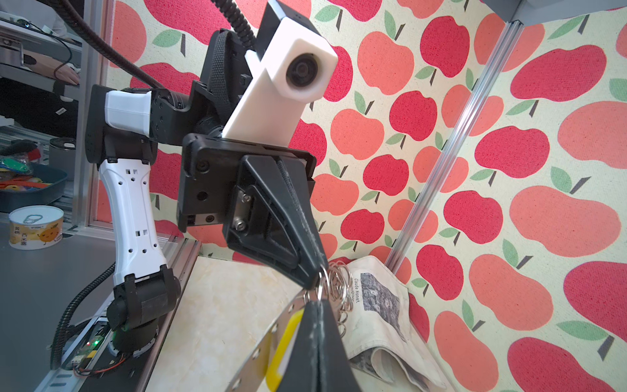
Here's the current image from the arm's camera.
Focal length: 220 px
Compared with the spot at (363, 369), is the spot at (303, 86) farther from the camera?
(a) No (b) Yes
a
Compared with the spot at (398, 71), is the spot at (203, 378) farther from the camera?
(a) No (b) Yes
a
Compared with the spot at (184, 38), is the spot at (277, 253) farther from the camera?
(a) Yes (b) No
b
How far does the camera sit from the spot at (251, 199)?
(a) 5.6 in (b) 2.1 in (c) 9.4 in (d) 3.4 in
a
